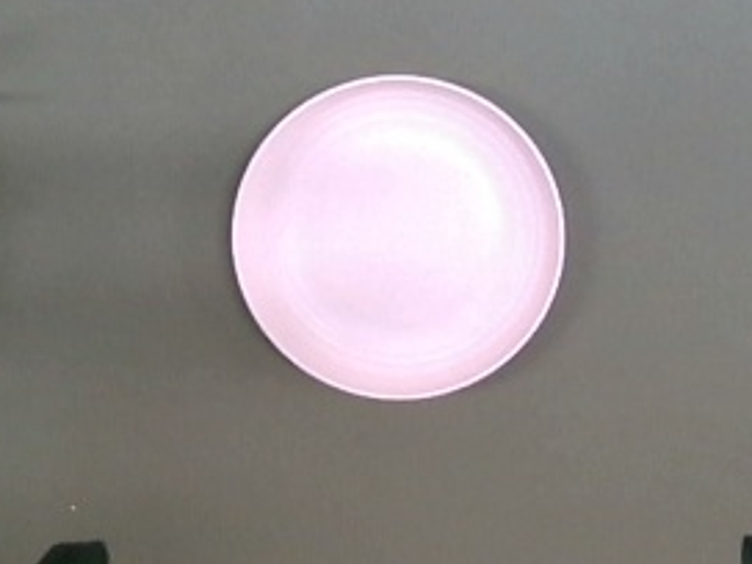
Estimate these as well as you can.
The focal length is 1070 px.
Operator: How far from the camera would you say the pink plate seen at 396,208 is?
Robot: Looks like 64.6 centimeters.
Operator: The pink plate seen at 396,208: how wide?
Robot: Just about 19.6 centimeters.
